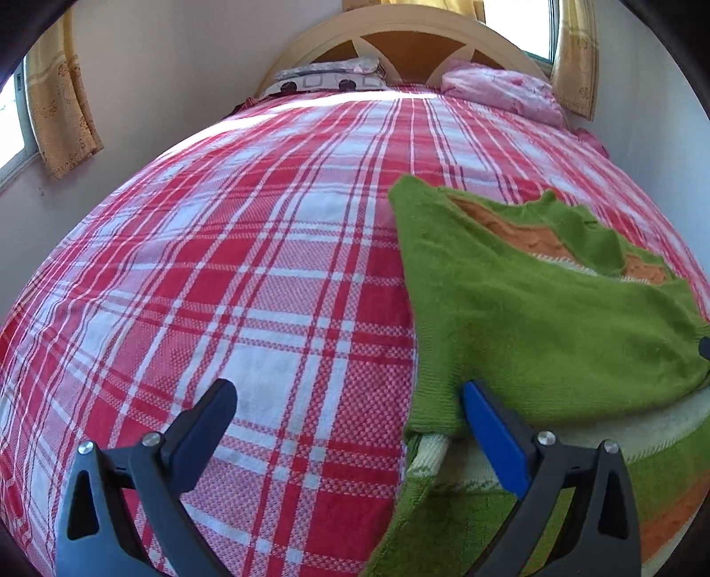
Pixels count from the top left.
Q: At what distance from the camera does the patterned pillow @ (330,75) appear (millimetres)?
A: 935 millimetres.
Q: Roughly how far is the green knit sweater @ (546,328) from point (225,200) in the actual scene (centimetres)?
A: 31.1 centimetres.
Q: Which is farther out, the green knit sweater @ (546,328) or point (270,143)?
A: Point (270,143).
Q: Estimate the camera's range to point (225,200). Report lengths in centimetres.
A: 26.5 centimetres.
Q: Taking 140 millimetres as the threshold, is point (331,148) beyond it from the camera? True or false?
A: True.
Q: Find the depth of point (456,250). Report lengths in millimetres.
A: 144 millimetres.
